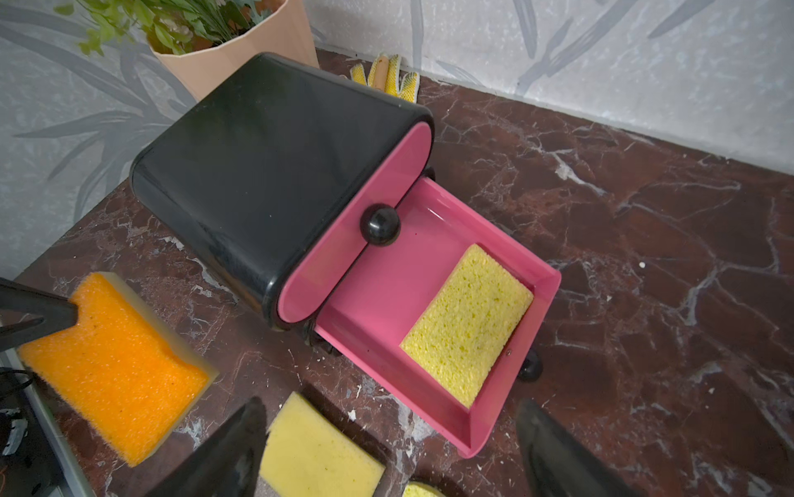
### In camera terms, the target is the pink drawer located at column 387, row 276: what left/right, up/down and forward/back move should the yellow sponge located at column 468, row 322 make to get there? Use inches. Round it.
left 3 in, up 2 in, forward 1 in

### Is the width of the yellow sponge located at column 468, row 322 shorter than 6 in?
yep

